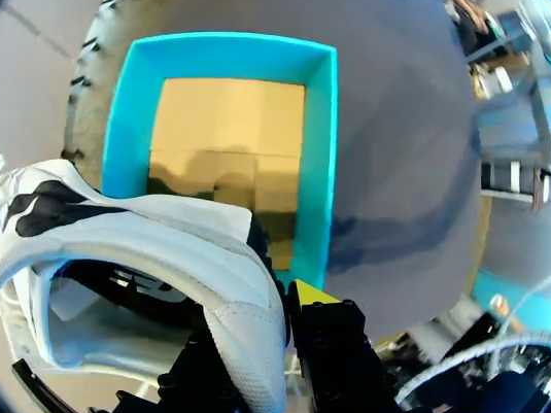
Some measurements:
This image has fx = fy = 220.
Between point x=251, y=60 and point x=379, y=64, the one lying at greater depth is point x=379, y=64.
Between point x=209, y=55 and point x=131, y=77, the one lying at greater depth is point x=209, y=55.
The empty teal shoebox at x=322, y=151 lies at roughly 28.1 cm from the camera.
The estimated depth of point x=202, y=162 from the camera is 36.2 cm.
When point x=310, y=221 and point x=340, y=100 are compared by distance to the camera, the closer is point x=310, y=221.
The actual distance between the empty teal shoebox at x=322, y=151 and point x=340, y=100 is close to 19.1 cm.
